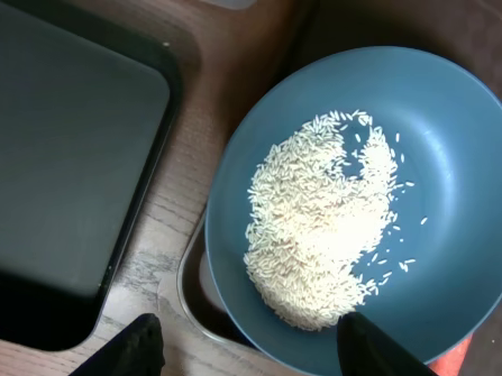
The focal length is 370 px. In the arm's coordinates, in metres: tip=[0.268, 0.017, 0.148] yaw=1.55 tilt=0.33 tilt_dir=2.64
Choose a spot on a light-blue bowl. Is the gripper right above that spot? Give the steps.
Light-blue bowl: pixel (426, 100)
Where the gripper would land: (217, 227)
Offset right in the picture ≈ 0.132 m
Offset up in the picture ≈ 0.076 m
Picture right, in the arm's axes = (cos(yaw), sin(yaw)) = (cos(1.55), sin(1.55)) = (0.021, 1.000)
Picture up, in the arm's axes = (-sin(yaw), cos(yaw)) = (-1.000, 0.021)
Move = offset right × picture right + offset up × picture up = 0.132 × (0.021, 1.000) + 0.076 × (-1.000, 0.021) = (-0.073, 0.134) m
Target = tip + move = (0.268, 0.017) + (-0.073, 0.134) = (0.195, 0.151) m
Length of the move = √((-0.073)² + 0.134²) = 0.153 m
Lined up (within 0.02 m)? 0.153 ≥ 0.02, so no
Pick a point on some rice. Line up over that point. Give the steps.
Rice: pixel (321, 217)
Where the gripper would land: (217, 227)
Offset right in the picture ≈ 0.073 m
Offset up in the picture ≈ -0.001 m
Picture right, in the arm's axes = (cos(yaw), sin(yaw)) = (cos(1.55), sin(1.55)) = (0.021, 1.000)
Picture up, in the arm's axes = (-sin(yaw), cos(yaw)) = (-1.000, 0.021)
Move = offset right × picture right + offset up × picture up = 0.073 × (0.021, 1.000) + (-0.001) × (-1.000, 0.021) = (0.003, 0.073) m
Target = tip + move = (0.268, 0.017) + (0.003, 0.073) = (0.271, 0.090) m
Length of the move = √(0.003² + 0.073²) = 0.073 m
Lined up already (within 0.02 m)? 0.073 ≥ 0.02, so no
